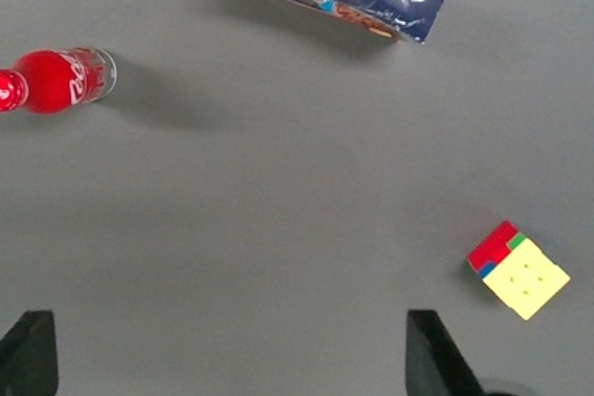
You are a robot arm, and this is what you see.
What lateral offset do the fingertips have to make up to be aligned with the coke bottle?
A: right by 15.3cm B: left by 15.3cm
Answer: B
Looking down the gripper's axis, how far ahead of the tips is the coke bottle?
A: 14.9cm B: 30.5cm
Answer: B
on the wrist cam picture how far up or down is the coke bottle from where the fingers aim
A: up by 4.2cm B: down by 4.2cm
Answer: A
